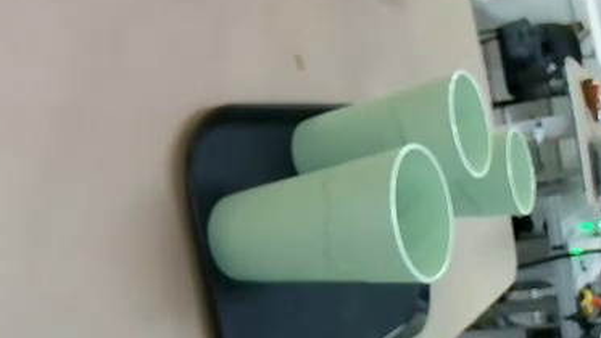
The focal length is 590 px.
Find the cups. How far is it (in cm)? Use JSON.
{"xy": [339, 218], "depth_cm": 34.4}
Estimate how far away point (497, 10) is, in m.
3.708
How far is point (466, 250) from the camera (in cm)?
84.1
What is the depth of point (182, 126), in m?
0.404
